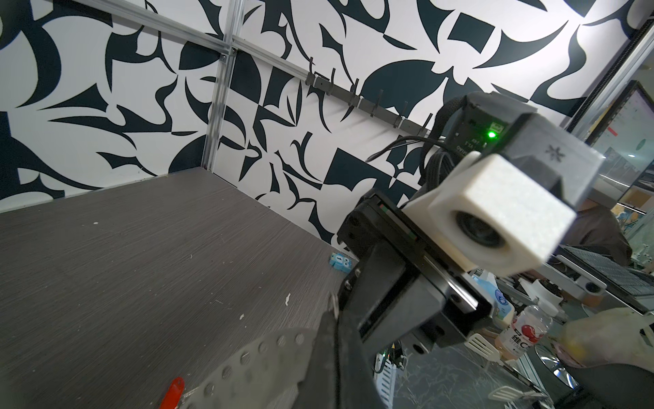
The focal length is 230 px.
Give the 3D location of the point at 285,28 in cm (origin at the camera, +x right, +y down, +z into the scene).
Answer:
(-15.9, -49.7, 72.7)

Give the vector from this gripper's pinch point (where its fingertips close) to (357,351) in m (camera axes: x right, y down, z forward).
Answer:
(0.008, -0.006, -0.024)

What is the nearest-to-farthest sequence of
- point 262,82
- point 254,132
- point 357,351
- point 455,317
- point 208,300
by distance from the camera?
point 357,351, point 455,317, point 208,300, point 262,82, point 254,132

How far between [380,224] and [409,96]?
639 mm

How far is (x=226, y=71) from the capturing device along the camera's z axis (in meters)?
0.81

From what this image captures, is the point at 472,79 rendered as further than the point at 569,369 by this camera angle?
No

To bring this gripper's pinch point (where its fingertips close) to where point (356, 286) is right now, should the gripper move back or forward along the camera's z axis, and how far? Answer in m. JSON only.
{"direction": "forward", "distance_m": 0.029}

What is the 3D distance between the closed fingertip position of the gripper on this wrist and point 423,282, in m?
0.06

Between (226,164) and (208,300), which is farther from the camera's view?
(226,164)

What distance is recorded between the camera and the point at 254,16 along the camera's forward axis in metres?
0.75

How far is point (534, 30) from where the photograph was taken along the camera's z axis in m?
0.56

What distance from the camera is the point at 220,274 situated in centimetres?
53.4

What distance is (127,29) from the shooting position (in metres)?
0.53

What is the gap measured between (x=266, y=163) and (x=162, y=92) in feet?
1.19

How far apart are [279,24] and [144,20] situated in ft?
1.17

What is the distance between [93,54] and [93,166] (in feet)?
0.83

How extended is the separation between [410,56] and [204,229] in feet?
2.42

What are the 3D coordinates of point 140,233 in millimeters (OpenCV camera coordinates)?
(-462, 84, 538)

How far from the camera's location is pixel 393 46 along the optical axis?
0.66m

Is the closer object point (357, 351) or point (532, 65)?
point (357, 351)

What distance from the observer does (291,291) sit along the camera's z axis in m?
0.58

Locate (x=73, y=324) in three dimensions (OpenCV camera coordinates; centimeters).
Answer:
(-40.9, 18.9, 35.6)

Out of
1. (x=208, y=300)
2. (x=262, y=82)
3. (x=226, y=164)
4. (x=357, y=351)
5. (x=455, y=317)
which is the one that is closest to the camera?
(x=357, y=351)

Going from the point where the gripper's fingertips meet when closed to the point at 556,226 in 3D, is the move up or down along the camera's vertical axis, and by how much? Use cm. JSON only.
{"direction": "up", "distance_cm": 4.2}

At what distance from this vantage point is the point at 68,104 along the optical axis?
0.50 metres

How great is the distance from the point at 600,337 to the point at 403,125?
125.6 centimetres

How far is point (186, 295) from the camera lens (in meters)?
0.46
